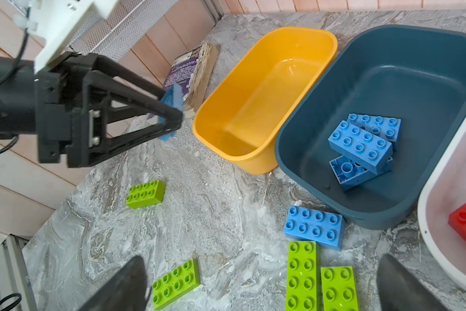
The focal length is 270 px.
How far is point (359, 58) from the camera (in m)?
0.392
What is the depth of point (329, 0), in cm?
59.1
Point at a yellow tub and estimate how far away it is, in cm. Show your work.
Location: (240, 118)
Edge pixels: (226, 159), (295, 27)
Span in the image = sqrt((295 - 226)^2 + (159 - 27)^2) = 149 px
Real span ≈ 24.4 cm
Depth = focal length * real span / span in the image = 270 * 24.4 / 149 = 44.2 cm
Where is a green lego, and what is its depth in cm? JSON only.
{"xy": [338, 280], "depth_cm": 25.7}
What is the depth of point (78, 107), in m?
0.204
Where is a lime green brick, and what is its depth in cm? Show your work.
Location: (303, 304)
Edge pixels: (287, 278), (318, 278)
Span in the image = 318 - 287 = 31 px
Real span ≈ 3.1 cm
Depth = focal length * real span / span in the image = 270 * 3.1 / 31 = 27.0 cm
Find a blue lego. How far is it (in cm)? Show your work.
Location: (317, 226)
Edge pixels: (286, 220), (343, 233)
Span in the image = sqrt((343 - 286)^2 + (233 - 220)^2) = 58 px
Real span ≈ 6.3 cm
Depth = focal length * real span / span in the image = 270 * 6.3 / 58 = 29.3 cm
